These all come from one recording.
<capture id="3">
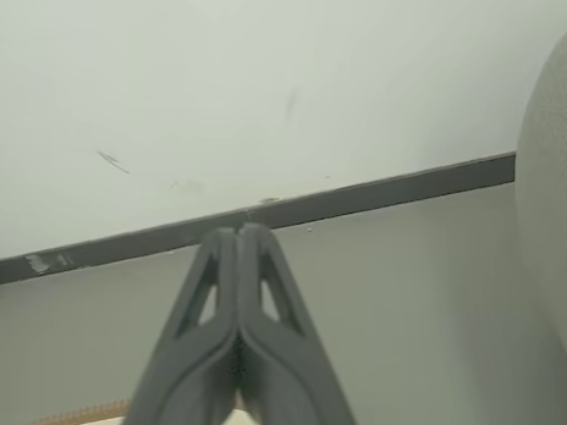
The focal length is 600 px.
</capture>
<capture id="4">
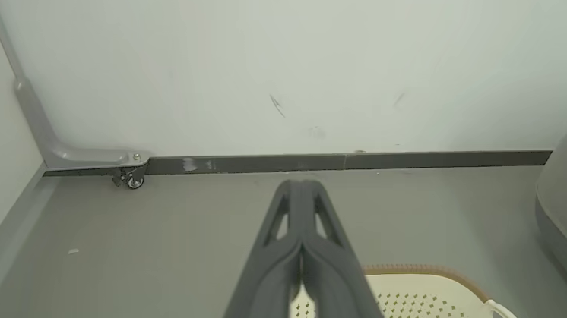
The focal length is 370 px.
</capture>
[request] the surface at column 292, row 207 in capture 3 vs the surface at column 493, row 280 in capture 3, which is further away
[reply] the surface at column 292, row 207 in capture 3
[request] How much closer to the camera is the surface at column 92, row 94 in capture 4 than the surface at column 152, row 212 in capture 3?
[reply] 138 millimetres
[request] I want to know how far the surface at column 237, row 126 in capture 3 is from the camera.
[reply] 873 millimetres
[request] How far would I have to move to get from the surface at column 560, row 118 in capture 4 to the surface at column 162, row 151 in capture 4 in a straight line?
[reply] 1000 millimetres
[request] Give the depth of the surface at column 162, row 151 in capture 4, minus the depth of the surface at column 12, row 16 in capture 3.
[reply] 144 millimetres
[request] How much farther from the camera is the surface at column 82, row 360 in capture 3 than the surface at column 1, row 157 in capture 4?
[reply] 126 millimetres
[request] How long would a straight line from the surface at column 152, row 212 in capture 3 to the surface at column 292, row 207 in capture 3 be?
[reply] 226 millimetres
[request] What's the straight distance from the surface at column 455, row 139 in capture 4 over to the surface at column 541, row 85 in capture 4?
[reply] 227 millimetres
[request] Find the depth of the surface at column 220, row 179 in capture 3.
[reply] 929 millimetres
